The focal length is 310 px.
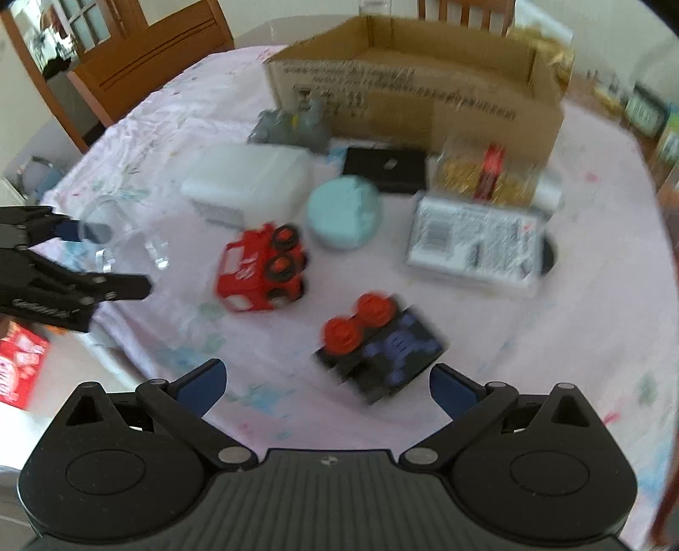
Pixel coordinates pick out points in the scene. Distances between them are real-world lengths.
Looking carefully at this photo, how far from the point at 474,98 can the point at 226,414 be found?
26.3 cm

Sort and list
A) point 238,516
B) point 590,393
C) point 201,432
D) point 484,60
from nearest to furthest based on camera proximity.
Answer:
point 238,516 < point 201,432 < point 590,393 < point 484,60

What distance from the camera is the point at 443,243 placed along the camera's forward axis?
0.597 ft

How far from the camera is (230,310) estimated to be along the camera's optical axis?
19.6 cm

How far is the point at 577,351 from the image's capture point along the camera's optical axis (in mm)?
153

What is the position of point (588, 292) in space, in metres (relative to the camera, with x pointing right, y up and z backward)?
(0.186, -0.001, -0.170)

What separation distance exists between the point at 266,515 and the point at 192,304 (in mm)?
184

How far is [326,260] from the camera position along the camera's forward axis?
206 millimetres

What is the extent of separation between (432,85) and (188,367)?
255 millimetres

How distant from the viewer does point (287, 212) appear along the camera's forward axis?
0.693 feet

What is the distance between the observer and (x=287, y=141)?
0.240 meters

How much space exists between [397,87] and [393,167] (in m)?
0.065

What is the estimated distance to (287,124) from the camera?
0.770ft

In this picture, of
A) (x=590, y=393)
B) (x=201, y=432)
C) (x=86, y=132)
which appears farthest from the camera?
(x=86, y=132)

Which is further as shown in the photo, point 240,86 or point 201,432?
point 240,86

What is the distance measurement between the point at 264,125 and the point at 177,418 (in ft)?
0.786

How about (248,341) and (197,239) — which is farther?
(197,239)

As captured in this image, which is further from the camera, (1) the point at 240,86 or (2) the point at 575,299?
(1) the point at 240,86

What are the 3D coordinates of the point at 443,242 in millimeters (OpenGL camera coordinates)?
(70, 30, -182)

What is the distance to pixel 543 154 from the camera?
181mm

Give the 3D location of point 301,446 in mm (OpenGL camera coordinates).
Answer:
(-15, -81, -151)

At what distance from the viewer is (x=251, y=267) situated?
177 millimetres

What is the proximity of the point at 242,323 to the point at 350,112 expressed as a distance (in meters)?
0.194
